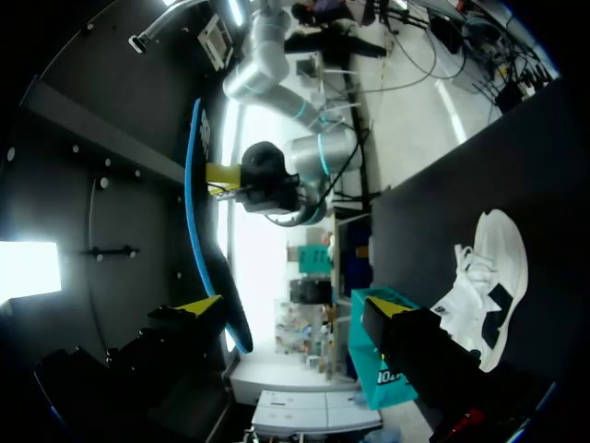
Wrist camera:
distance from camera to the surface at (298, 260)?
2.83 metres.
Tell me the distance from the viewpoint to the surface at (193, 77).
2.71 metres.
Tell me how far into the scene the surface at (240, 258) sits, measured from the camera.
3.39 metres.
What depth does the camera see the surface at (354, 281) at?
2.68 metres.
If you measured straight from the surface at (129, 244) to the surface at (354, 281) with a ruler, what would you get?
3.16 metres.
